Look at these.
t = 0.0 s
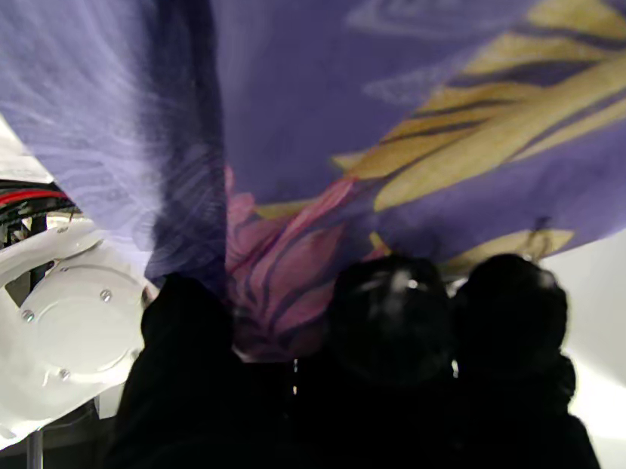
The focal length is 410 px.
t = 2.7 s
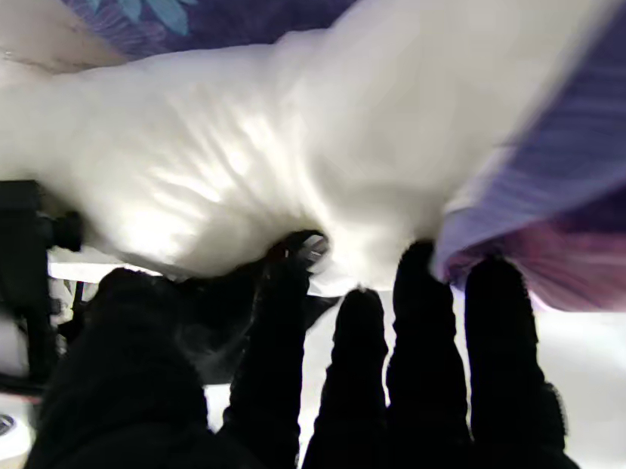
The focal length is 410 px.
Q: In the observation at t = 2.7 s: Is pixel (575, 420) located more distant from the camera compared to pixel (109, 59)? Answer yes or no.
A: Yes.
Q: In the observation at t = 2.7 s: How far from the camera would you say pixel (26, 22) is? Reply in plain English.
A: It's roughly 8 inches from the lens.
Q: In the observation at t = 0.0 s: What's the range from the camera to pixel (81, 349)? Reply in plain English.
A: I'd say 10 inches.
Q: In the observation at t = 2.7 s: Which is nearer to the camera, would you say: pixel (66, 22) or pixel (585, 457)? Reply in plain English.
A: Pixel (66, 22) is closer to the camera.
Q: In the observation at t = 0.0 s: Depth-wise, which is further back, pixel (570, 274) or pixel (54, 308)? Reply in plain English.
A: Farther: pixel (570, 274)
